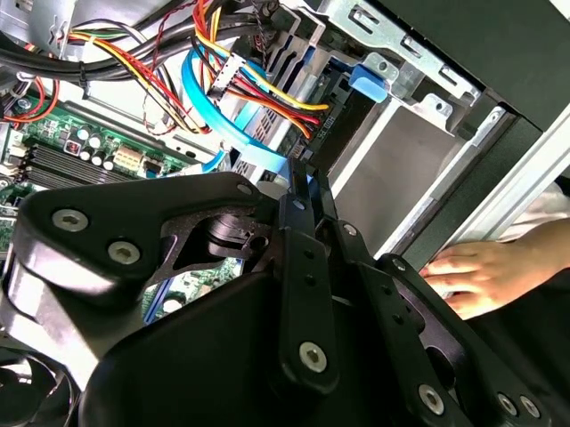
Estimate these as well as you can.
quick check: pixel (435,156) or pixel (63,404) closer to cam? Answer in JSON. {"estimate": "pixel (435,156)"}
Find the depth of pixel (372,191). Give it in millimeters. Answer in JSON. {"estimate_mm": 255}
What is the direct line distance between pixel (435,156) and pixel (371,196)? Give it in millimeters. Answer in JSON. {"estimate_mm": 60}
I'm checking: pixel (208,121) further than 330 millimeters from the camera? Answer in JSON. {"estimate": false}
